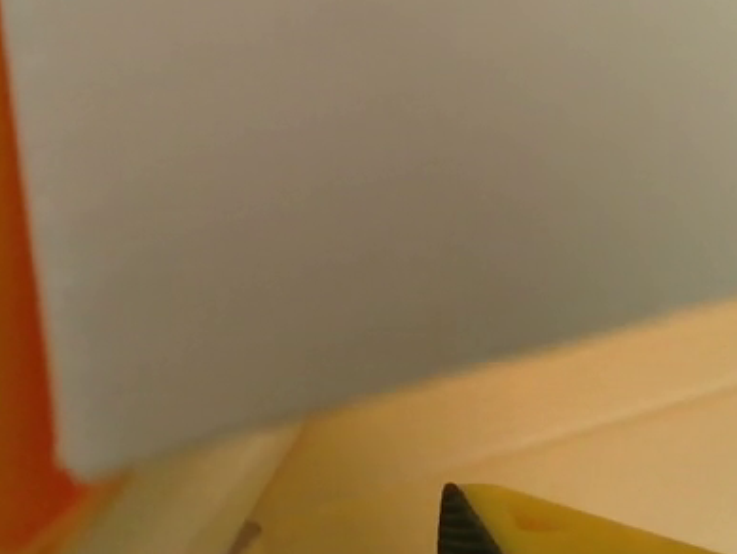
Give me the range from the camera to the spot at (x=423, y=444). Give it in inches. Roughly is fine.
Around 5 in.
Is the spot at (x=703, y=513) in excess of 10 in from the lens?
No
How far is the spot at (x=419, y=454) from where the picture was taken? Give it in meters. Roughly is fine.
It's roughly 0.13 m from the lens.
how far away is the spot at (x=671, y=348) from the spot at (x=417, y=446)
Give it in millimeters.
49 mm or so.
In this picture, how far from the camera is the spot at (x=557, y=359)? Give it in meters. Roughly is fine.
I'd say 0.14 m.
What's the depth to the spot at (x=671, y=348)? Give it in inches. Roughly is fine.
Looks like 5 in.
